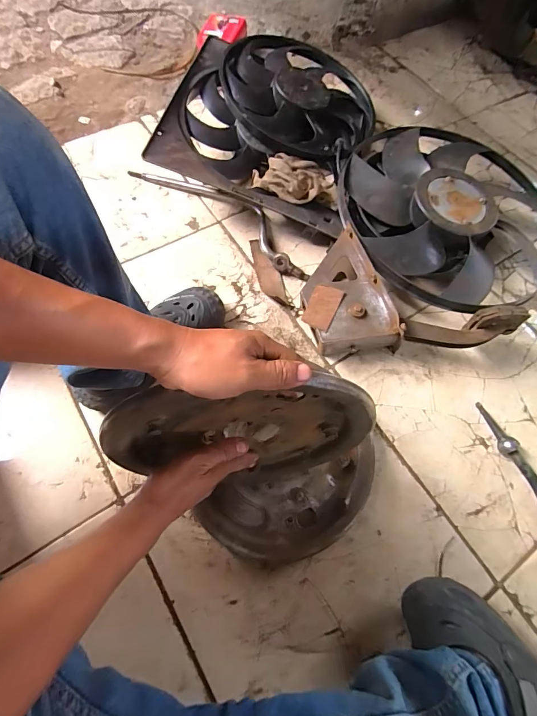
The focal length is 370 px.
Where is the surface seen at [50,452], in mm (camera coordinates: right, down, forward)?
(-342, 145, 596)

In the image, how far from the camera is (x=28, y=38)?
94.9 centimetres

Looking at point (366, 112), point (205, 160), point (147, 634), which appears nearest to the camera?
point (147, 634)

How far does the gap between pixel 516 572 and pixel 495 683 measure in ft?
0.62

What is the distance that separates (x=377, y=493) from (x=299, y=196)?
560 mm

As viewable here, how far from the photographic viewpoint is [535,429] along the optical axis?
64.0 centimetres

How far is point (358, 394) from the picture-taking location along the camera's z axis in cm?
36.5

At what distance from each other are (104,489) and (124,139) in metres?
0.77

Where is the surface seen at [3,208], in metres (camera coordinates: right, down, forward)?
(-0.197, -0.112, 0.270)

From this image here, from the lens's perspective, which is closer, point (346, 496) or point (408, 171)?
point (346, 496)

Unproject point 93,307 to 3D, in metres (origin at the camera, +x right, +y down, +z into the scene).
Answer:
(-0.124, -0.037, 0.263)

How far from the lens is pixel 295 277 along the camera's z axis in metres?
0.74

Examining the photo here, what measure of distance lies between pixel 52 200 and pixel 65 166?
0.137 ft

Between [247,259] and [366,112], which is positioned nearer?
[247,259]

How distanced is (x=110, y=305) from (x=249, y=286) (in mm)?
479

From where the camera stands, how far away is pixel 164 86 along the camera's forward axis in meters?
0.93

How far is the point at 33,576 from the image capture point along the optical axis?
0.30 meters

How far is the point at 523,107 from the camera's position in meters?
0.94

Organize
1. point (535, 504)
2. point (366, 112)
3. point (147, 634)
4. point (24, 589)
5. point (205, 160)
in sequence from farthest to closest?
point (366, 112) > point (205, 160) > point (535, 504) > point (147, 634) > point (24, 589)

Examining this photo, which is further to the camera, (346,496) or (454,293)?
(454,293)

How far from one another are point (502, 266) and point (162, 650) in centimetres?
88.1

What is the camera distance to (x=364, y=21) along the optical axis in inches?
40.79

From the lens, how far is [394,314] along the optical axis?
62.4 cm
